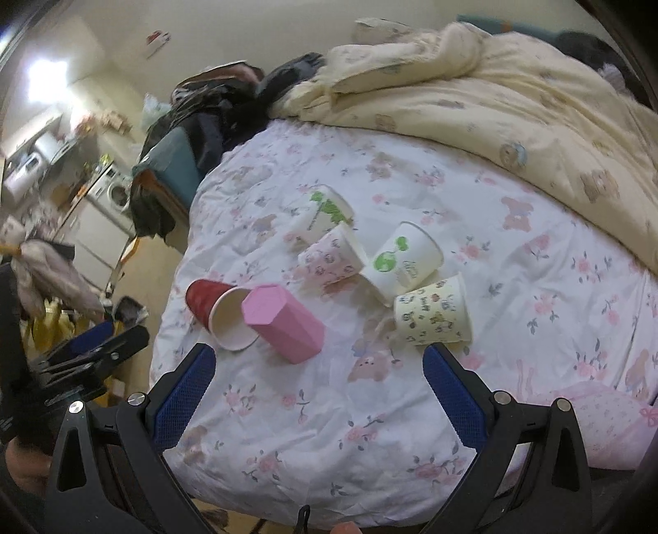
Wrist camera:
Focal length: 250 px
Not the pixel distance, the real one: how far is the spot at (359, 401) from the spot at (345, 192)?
13.6 inches
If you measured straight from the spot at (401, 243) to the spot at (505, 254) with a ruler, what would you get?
5.5 inches
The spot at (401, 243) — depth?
10.1 inches
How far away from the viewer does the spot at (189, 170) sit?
26.1 inches
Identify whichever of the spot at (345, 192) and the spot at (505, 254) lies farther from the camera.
the spot at (345, 192)
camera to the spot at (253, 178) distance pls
23.7 inches
